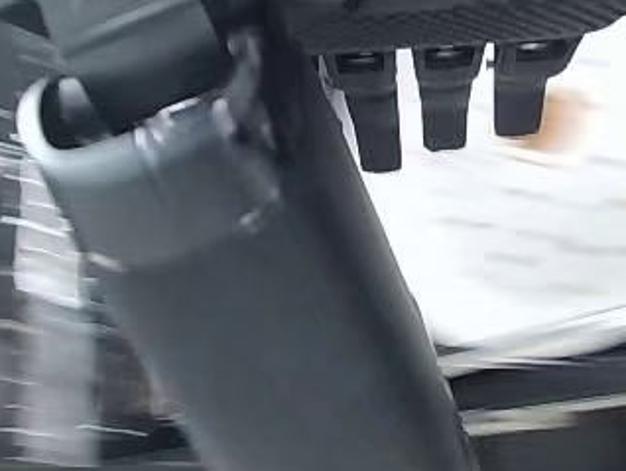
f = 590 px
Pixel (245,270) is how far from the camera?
About 6.2 cm
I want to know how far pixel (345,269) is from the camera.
About 6.5 cm
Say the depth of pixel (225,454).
About 7.5 cm
